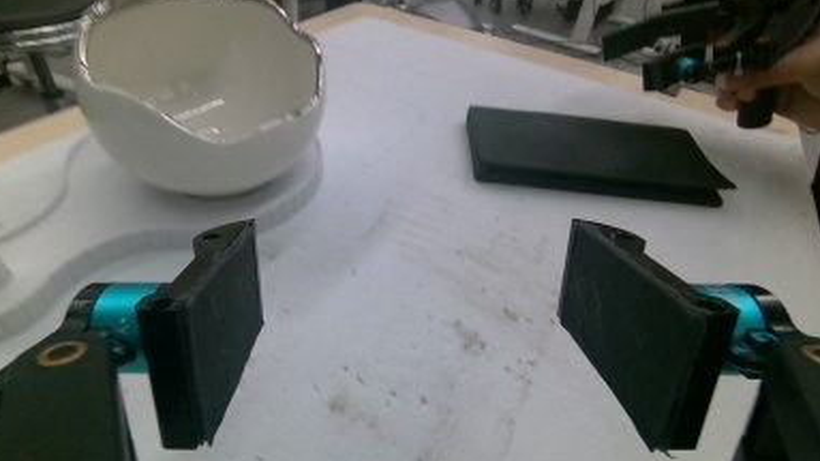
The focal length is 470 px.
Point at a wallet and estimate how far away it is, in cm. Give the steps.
Pixel: (536, 149)
Edge pixels: (468, 142), (713, 168)
Apparent span = sqrt((713 - 468)^2 + (168 - 142)^2) = 246 px
True span: about 19.0 cm
Distance from the camera = focal length * true span / apparent span = 470 * 19.0 / 246 = 36.3 cm
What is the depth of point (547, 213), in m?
0.325
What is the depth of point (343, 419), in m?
0.201
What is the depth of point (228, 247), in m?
0.092
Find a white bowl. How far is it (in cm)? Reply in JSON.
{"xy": [198, 67], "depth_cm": 30.6}
